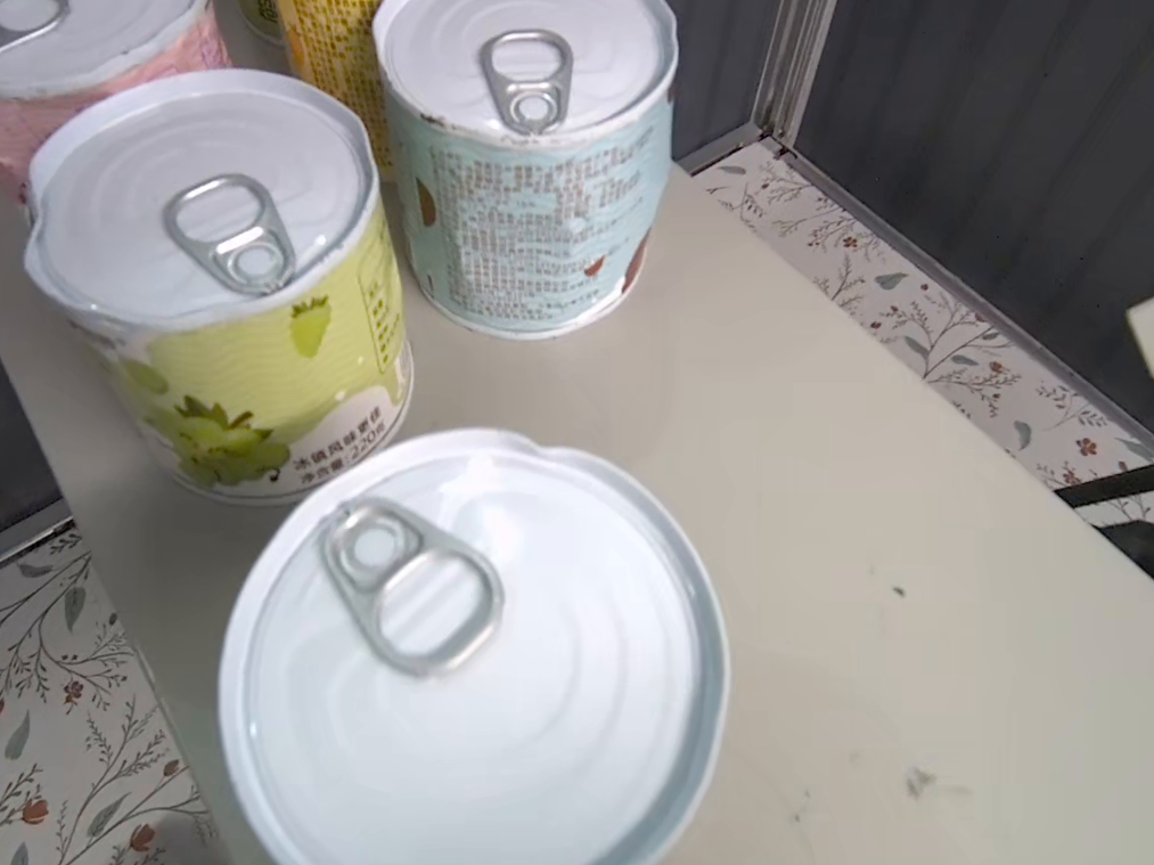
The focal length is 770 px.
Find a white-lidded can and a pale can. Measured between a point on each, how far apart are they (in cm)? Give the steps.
White-lidded can: at (526, 38), depth ≈ 18.8 cm
Pale can: at (63, 9), depth ≈ 19.3 cm
Gap across the image ≈ 11.8 cm
Depth gap = 19.3 − 18.8 = 0.5 cm
Straight-line distance = √(gap across the image² + depth gap²) = √(11.8² + 0.5²) = 11.8 cm
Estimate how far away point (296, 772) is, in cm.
10.9
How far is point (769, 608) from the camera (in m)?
0.185
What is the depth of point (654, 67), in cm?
18.6
